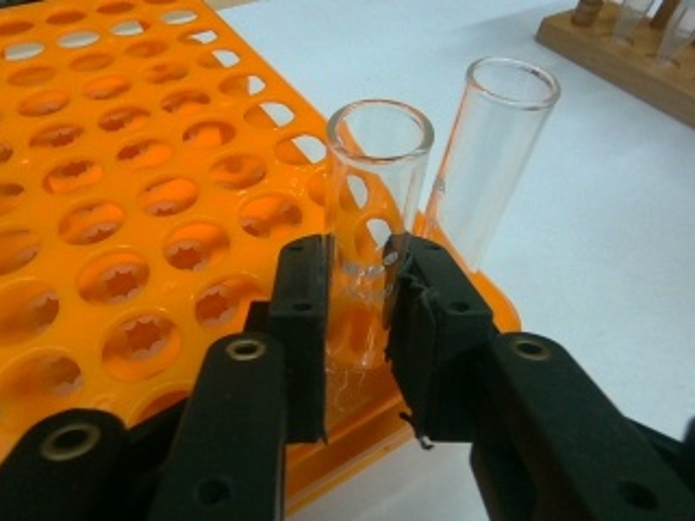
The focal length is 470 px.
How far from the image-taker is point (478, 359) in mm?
75

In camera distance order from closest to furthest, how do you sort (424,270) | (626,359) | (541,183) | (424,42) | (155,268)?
(424,270) < (155,268) < (626,359) < (541,183) < (424,42)

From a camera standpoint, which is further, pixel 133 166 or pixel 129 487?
pixel 133 166

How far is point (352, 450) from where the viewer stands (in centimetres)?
8.9

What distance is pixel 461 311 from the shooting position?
7.6 centimetres

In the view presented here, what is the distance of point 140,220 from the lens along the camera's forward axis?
0.129m

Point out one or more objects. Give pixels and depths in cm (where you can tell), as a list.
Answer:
- orange rack [72, 218]: 12.9 cm
- clear glass tube [374, 205]

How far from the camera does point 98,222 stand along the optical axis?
0.130m

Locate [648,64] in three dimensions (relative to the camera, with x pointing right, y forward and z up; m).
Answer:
(0.172, 0.281, 0.113)

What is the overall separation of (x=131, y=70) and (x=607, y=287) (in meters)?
0.204

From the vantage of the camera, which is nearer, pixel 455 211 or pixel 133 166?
pixel 455 211

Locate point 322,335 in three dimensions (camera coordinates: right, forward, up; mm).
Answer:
(-4, 75, -12)

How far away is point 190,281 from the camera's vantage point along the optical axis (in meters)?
0.118

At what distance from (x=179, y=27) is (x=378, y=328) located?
0.185 m

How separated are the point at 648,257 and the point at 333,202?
0.613 feet

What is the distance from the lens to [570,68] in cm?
30.3

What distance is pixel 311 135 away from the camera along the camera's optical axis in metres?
0.160

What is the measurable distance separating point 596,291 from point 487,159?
131 millimetres
